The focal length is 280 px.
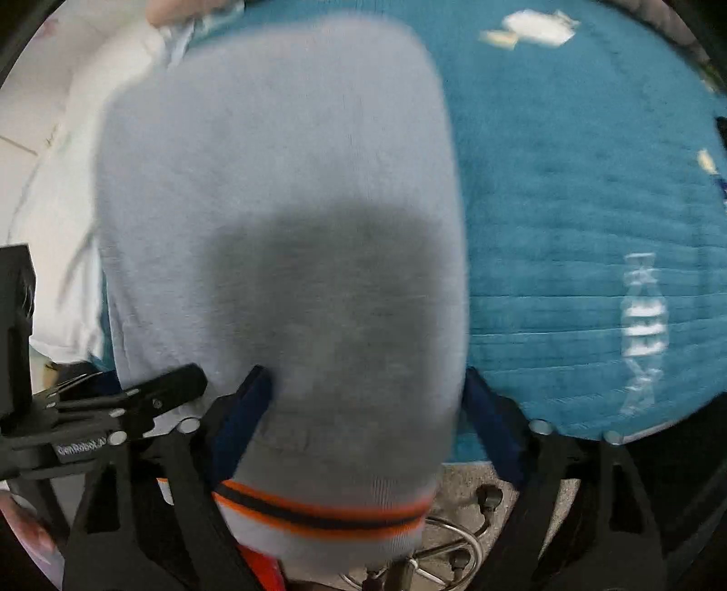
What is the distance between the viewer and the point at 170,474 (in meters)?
0.05

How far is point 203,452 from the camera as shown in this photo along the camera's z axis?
70mm

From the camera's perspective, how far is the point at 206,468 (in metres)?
0.07
